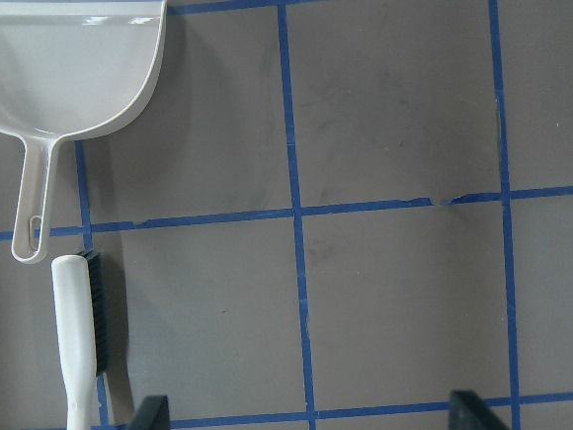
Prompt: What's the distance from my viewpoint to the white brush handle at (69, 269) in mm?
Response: Its depth is about 476 millimetres.

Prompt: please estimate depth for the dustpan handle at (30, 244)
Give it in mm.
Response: Close to 459 millimetres.

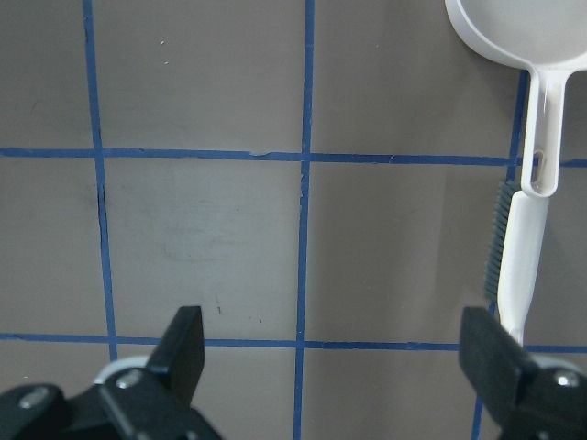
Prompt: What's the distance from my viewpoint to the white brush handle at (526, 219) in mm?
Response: Its depth is about 438 millimetres.

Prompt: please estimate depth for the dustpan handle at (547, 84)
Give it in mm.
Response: Close to 410 millimetres.

